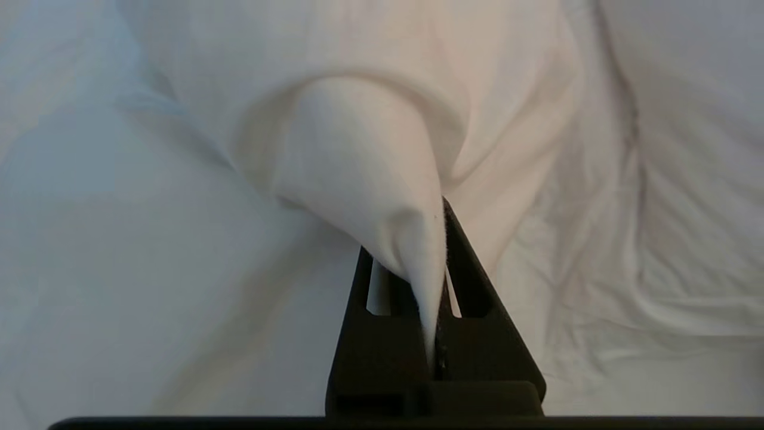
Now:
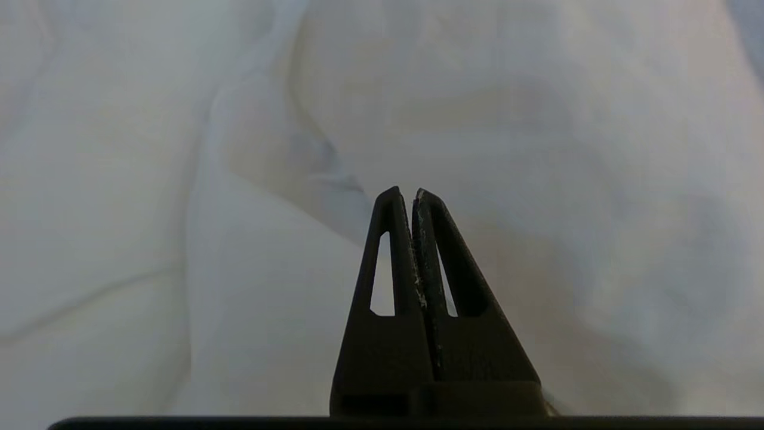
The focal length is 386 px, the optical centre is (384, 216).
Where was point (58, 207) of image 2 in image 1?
out of view
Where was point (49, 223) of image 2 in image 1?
out of view
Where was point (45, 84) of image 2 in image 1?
out of view
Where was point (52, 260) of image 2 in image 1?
out of view
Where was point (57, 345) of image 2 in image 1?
out of view
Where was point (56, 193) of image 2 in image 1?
out of view
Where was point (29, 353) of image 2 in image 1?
out of view
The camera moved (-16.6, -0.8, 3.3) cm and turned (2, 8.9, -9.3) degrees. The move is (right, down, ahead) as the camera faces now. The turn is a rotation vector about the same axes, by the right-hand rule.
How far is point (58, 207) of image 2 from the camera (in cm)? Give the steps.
Same point in image 1: out of view, so can't triangulate
Depth by eye: about 21.3 cm
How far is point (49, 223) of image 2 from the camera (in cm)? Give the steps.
Same point in image 1: out of view, so can't triangulate
Depth by eye: about 20.9 cm
